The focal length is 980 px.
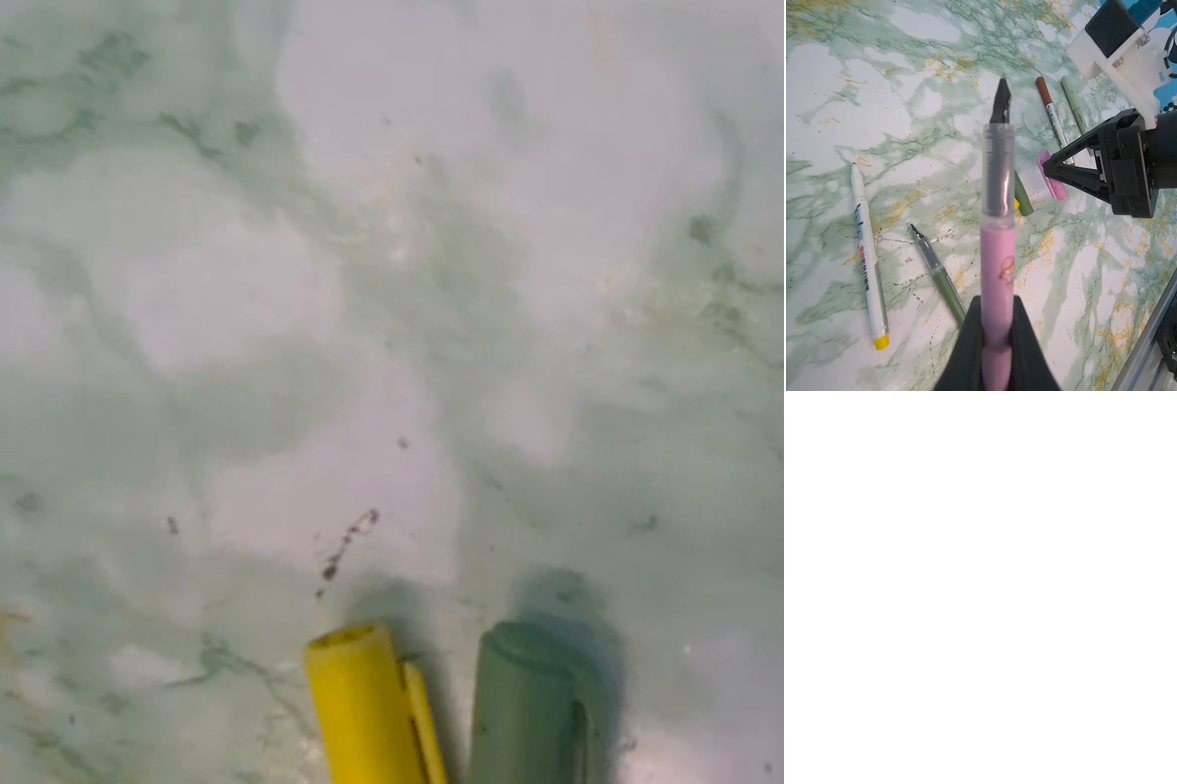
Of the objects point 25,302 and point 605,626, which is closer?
point 605,626

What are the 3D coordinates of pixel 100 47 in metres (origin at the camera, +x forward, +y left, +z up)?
(0.147, 0.035, 0.042)

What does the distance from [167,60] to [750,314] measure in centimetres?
8.2

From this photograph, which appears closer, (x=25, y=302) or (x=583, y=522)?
(x=583, y=522)

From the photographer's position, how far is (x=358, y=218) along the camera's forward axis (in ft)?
0.438

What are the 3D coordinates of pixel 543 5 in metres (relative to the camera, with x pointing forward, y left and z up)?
(0.120, -0.019, 0.044)

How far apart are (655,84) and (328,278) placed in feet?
0.160

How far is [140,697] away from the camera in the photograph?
0.513 ft

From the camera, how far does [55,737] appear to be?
16.3 centimetres

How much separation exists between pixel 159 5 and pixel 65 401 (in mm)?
52

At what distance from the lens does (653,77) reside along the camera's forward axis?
0.115 m

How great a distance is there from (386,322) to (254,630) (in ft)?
0.151

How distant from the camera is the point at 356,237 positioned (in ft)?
0.439

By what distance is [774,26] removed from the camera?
0.108 m

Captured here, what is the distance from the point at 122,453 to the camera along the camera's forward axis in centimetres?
15.2

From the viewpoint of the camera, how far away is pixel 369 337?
13.4cm

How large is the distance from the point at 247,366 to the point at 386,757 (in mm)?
52

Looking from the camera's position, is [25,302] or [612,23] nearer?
[612,23]

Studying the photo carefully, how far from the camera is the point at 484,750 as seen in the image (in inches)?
4.77

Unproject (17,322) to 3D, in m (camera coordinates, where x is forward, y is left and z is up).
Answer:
(0.157, 0.047, 0.008)

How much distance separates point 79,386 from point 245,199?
0.036m
